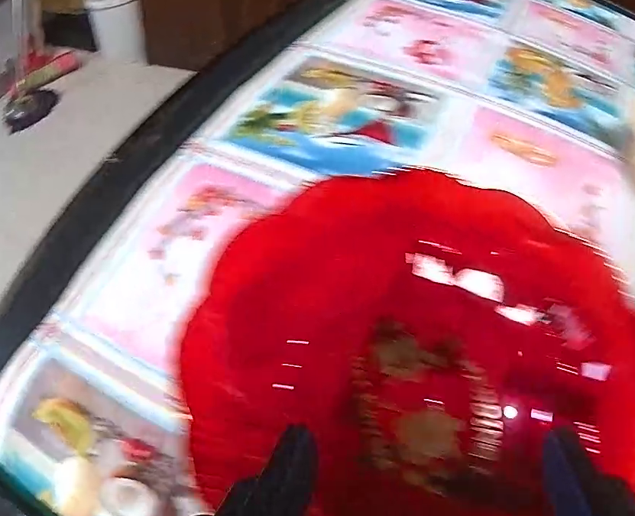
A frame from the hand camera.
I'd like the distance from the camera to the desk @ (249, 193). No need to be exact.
About 28 centimeters
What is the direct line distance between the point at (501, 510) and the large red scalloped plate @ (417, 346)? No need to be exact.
About 9 centimeters
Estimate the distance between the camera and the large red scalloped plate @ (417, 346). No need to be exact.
About 22 centimeters
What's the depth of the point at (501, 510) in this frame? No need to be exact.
About 17 centimeters
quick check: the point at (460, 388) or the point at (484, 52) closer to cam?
The point at (460, 388)
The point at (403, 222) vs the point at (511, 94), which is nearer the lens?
The point at (403, 222)
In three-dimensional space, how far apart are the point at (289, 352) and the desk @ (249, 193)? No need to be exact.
About 11 centimeters
